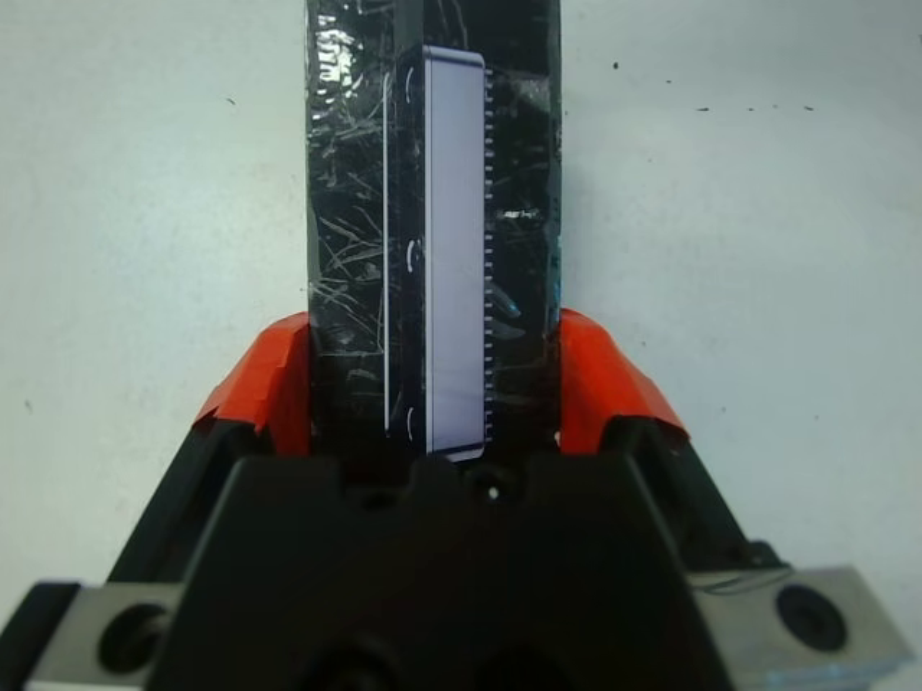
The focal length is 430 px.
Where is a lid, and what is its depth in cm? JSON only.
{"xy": [453, 244], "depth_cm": 10.1}
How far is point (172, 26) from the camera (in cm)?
16.5
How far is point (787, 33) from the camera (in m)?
0.16
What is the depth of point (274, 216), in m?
0.15
